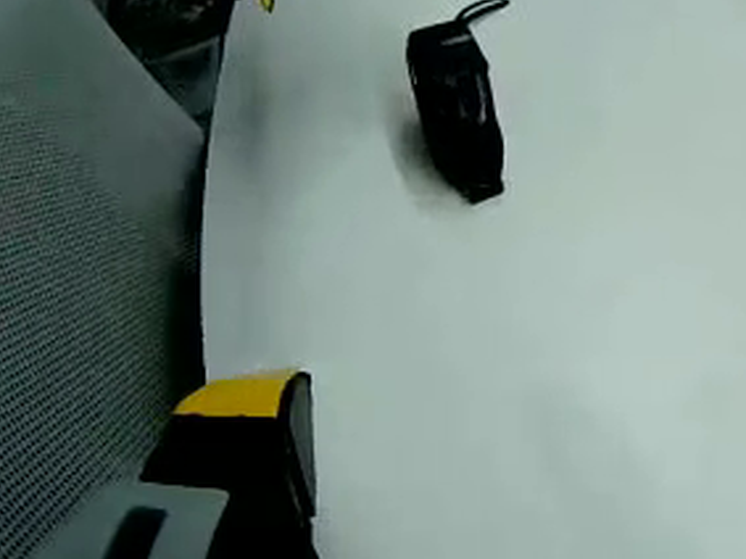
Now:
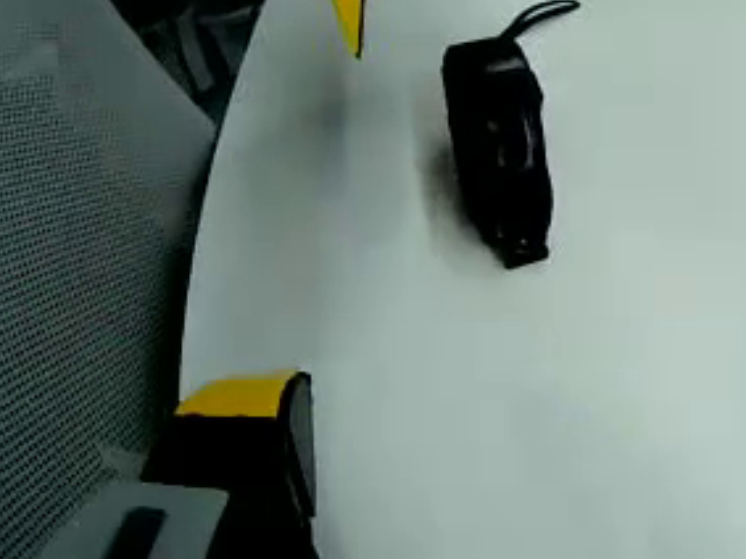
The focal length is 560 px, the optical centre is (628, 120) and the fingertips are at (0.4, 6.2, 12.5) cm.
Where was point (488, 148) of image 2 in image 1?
[451, 104]
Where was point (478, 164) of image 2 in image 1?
[441, 122]
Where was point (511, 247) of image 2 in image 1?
[472, 187]
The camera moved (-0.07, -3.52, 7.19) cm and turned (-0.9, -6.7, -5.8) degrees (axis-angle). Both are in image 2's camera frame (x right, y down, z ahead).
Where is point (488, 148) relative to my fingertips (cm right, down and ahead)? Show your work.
Match in image 1: (451, 104)
Lens distortion: small
With the camera's turn undone = (451, 104) rotated by (0.9, 6.7, 5.8) degrees = (523, 82)
Parallax in y = 82 - 148 = -66 px
Pixels from centre = 82 - 120 = -38 px
Depth = (focal length * move down - pixels from centre * move ahead) / parallax = (560 * (-3.52) - (-38) * 7.19) / (-66) = (-1971.2 - (-273.22)) / (-66) = -1697.98 / (-66) = 25.7 cm
Right of the camera ~ -6.6 cm
Down from the camera ~ 1.4 cm
Offset = (right, down, depth) - fingertips = (-6.6, 1.4, 25.7) - (0.4, 6.2, 12.5) = (-7.0, -4.8, 13.2) cm
Between the fingers? no
